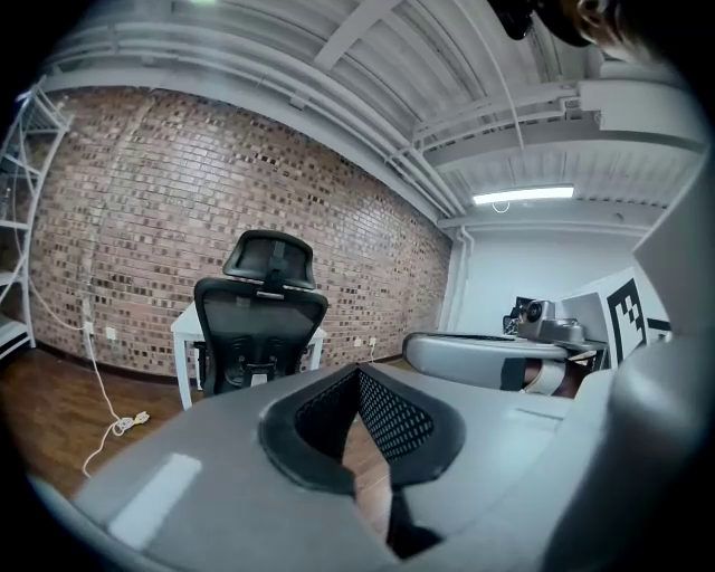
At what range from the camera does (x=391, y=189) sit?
205.2 centimetres

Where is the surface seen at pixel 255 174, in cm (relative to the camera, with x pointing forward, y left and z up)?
(108.9, 81.9, 87.4)

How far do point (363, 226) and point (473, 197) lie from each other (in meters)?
1.48

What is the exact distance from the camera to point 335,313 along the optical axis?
67.78 inches

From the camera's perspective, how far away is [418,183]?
2080 millimetres

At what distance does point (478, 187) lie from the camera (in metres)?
2.23

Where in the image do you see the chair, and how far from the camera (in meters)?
(258, 325), 0.598 meters

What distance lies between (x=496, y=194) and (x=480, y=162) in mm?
448

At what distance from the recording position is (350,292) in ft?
5.94

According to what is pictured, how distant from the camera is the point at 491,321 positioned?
2.51 meters

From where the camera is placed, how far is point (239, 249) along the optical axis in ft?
1.70

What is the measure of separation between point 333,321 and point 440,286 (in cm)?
247.5

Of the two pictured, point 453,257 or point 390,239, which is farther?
point 453,257

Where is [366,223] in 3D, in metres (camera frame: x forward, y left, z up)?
(1.858, -0.105, 0.684)

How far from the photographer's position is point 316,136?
133.4cm

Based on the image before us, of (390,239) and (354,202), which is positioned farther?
(390,239)

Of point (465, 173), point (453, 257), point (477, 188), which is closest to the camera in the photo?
point (465, 173)

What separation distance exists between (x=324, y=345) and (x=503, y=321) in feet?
8.56
